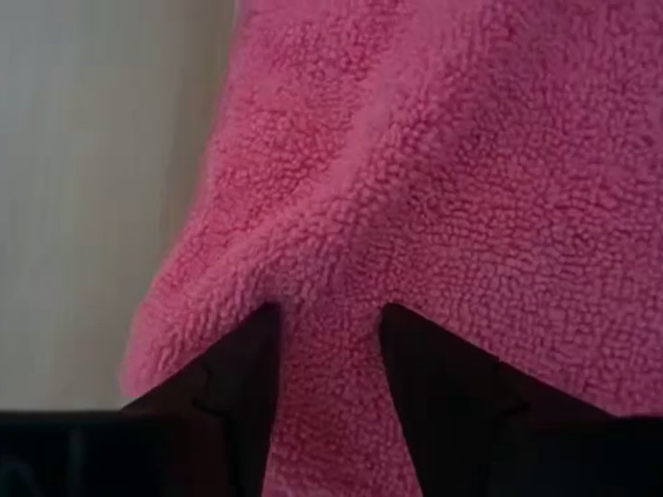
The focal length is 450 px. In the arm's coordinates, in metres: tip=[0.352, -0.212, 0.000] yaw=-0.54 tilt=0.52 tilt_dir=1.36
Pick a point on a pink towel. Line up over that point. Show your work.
Pink towel: pixel (329, 296)
Spot straight below the gripper: (339, 330)
Offset right in the picture ≈ -0.002 m
Offset up in the picture ≈ 0.008 m
Picture right, in the arm's axes = (cos(yaw), sin(yaw)) = (cos(-0.54), sin(-0.54)) = (0.858, -0.514)
Picture up, in the arm's axes = (-sin(yaw), cos(yaw)) = (0.514, 0.858)
Move = offset right × picture right + offset up × picture up = -0.002 × (0.858, -0.514) + 0.008 × (0.514, 0.858) = (0.002, 0.008) m
Goal = tip + move = (0.352, -0.212) + (0.002, 0.008) = (0.354, -0.204) m
Distance to move = √(0.002² + 0.008²) = 0.008 m
Lined up before the move (within 0.02 m)? 0.008 < 0.02, so yes
